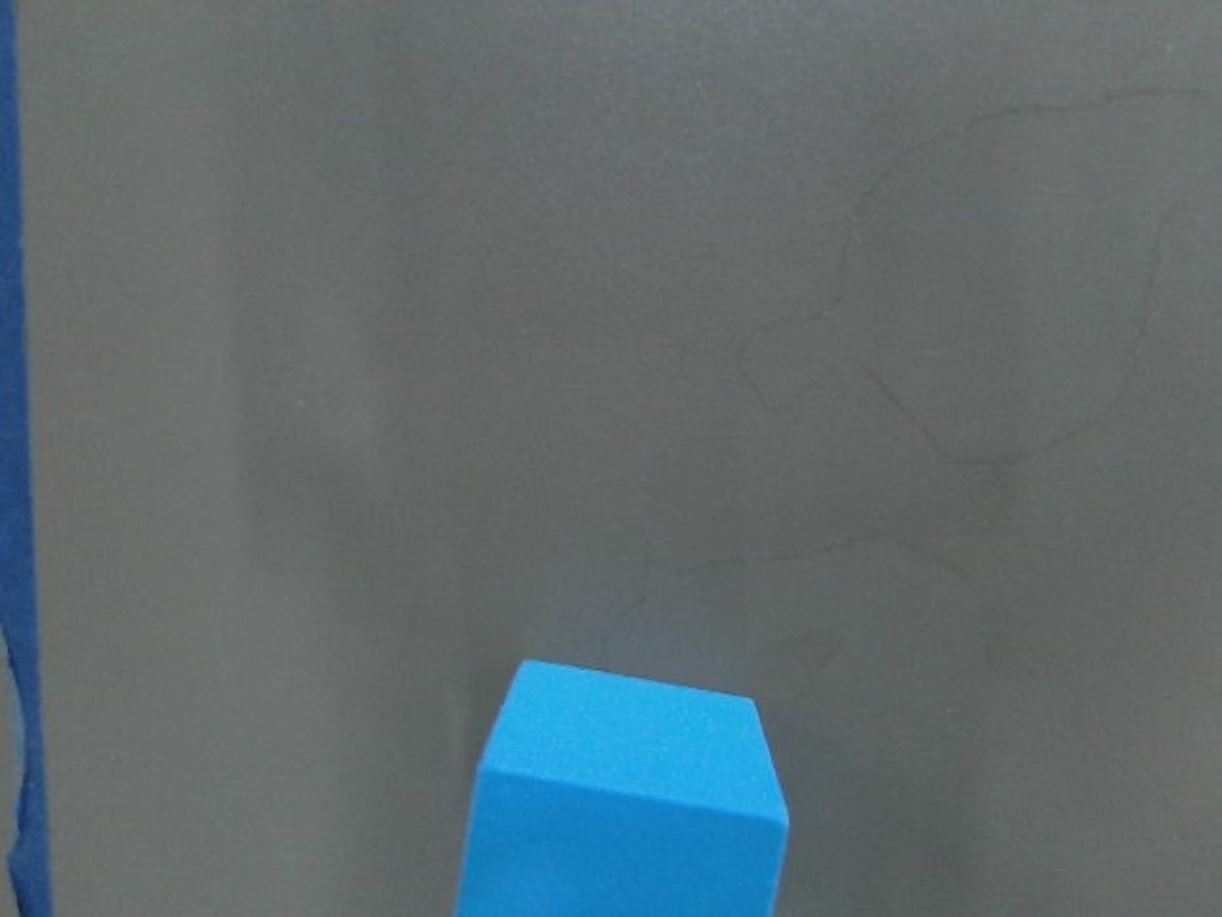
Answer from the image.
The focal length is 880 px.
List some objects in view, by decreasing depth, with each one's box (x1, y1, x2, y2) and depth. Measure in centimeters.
- blue tape: [0, 0, 52, 917]; 19.5 cm
- blue cube: [456, 661, 789, 917]; 13.4 cm

